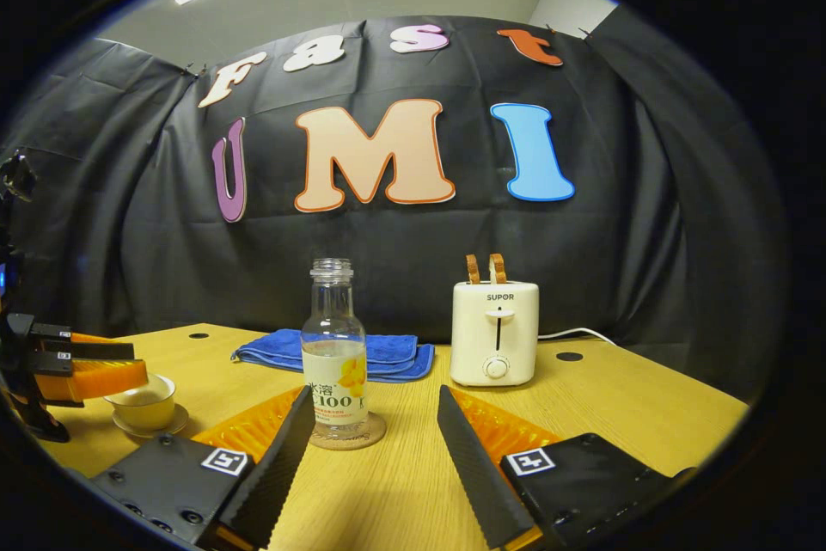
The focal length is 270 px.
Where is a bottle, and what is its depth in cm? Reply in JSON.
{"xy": [333, 333], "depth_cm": 22.4}
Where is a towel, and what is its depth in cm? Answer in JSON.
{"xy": [398, 358], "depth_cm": 43.9}
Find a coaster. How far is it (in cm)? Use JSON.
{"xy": [375, 427], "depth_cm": 24.9}
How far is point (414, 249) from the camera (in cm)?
58.1
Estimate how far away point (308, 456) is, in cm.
19.2
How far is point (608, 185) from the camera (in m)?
0.456
